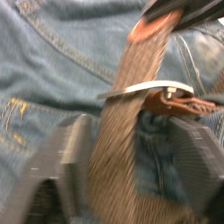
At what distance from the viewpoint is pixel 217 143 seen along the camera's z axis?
65 mm

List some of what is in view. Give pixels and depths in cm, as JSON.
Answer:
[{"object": "dark-brown braided belt", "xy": [120, 140], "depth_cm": 7.8}]

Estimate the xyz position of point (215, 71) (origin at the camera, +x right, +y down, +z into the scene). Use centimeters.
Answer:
(9.7, -3.8, 16.8)

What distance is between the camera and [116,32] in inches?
7.79

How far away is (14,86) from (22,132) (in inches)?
1.77

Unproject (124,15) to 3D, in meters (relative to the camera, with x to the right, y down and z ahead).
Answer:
(0.015, -0.113, 0.214)

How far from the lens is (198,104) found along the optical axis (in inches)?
3.73

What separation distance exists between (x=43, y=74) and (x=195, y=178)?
14.6 centimetres

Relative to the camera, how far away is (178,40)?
18.9 centimetres

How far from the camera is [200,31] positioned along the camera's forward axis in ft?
0.662

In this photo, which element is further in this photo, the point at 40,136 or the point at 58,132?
the point at 40,136

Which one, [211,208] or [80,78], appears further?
[80,78]

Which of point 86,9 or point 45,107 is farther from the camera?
point 86,9

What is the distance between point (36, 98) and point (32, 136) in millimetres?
34

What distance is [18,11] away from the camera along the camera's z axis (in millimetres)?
186

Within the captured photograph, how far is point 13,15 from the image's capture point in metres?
0.183

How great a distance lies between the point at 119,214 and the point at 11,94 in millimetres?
129

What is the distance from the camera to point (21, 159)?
12.7 centimetres
